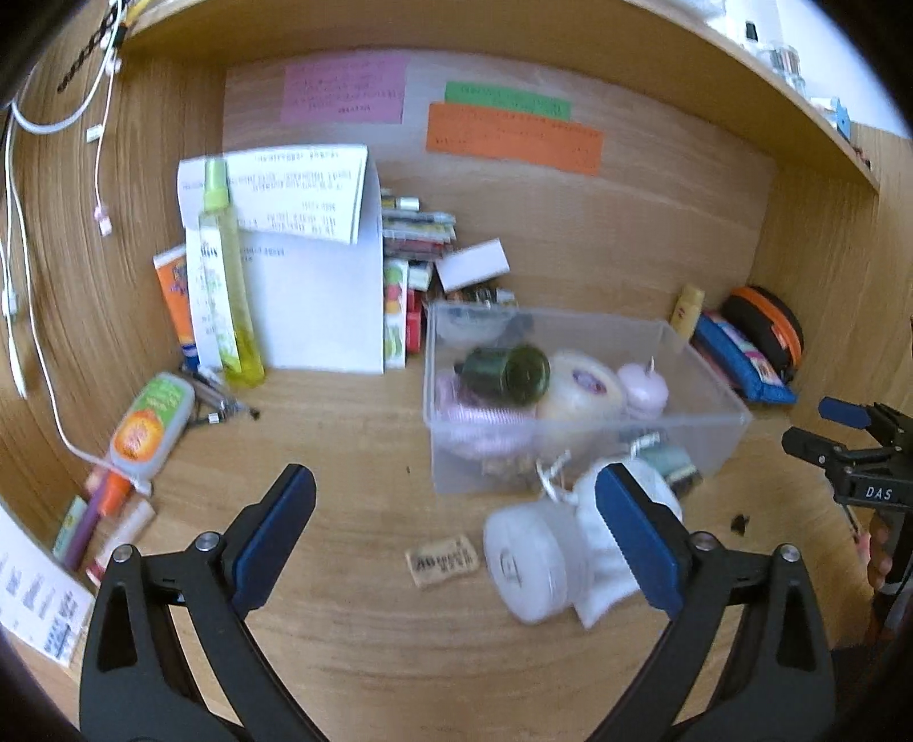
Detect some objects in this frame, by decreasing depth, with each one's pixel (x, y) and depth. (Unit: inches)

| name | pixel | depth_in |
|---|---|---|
| yellow bottle | [684, 318] | 16.5 |
| orange sticky note | [453, 128] | 12.9 |
| blue pouch | [755, 379] | 11.9 |
| yellow bottle | [240, 358] | 11.2 |
| orange tube | [170, 266] | 9.7 |
| white round container | [582, 394] | 8.8 |
| dark green bottle | [518, 375] | 8.5 |
| clear plastic bin | [702, 416] | 8.1 |
| small beige label | [435, 563] | 7.0 |
| white round container | [537, 556] | 5.4 |

